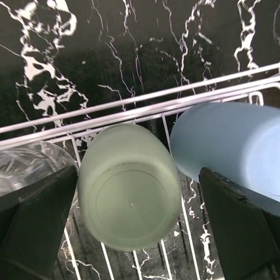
range to the green cup at x=130, y=201:
4 in
camera-to-blue cup at x=250, y=152 distance:
5 in
sensor-to-spot at x=158, y=253 distance:
10 in
the spot at x=271, y=160 depth estimate:
5 in
depth to the spot at x=31, y=198:
3 in
the spot at x=115, y=66 range from camera:
9 in
the spot at x=3, y=249 camera range:
3 in
